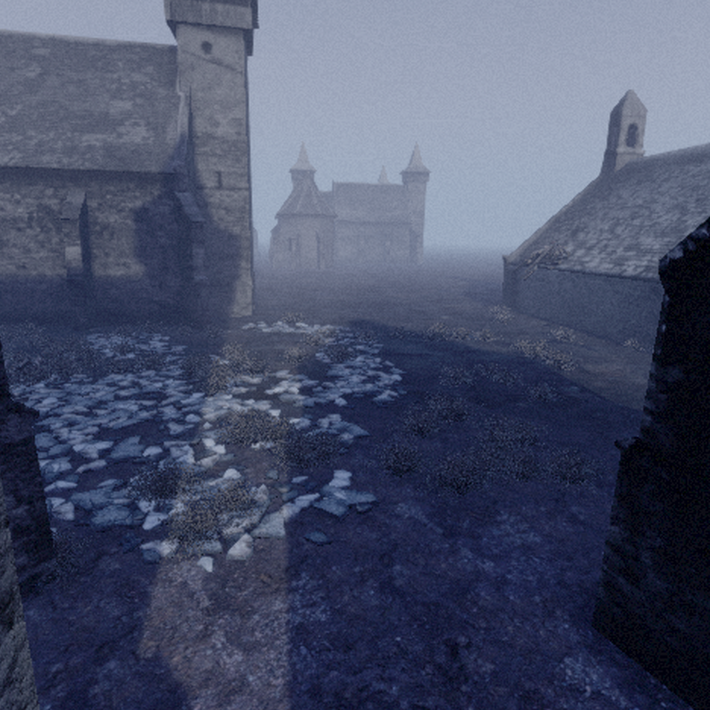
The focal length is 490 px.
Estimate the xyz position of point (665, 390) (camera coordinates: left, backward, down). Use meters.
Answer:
(-2.89, -4.44, 0.32)

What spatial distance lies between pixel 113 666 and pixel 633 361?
1789 centimetres

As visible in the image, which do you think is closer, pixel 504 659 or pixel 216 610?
pixel 504 659

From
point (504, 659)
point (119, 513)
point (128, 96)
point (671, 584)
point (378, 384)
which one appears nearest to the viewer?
point (671, 584)

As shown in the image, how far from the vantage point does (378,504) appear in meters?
7.90

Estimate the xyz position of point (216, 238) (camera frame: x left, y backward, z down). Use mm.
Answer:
(7094, -25006, -6015)

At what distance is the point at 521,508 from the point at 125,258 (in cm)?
2077

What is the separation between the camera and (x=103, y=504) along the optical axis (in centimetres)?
776

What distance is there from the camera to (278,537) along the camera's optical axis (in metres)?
7.00

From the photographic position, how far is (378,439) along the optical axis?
1049 centimetres

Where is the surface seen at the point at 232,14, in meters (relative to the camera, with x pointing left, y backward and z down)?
(5.65, -22.30, -15.89)

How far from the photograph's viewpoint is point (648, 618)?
4839 millimetres

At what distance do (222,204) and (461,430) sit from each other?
1890 centimetres

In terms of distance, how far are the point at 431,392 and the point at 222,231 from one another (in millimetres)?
16184

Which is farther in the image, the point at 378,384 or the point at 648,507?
the point at 378,384

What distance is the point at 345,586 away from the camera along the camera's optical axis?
20.1 ft

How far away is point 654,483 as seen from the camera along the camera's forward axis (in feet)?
15.2

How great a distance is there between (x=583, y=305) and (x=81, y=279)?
2312 centimetres

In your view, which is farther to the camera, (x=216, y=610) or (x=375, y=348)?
(x=375, y=348)

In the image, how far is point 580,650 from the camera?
17.0 ft

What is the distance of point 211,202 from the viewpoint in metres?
24.5

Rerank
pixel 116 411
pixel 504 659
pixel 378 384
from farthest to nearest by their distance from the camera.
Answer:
pixel 378 384
pixel 116 411
pixel 504 659

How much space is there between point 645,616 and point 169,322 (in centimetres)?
2225
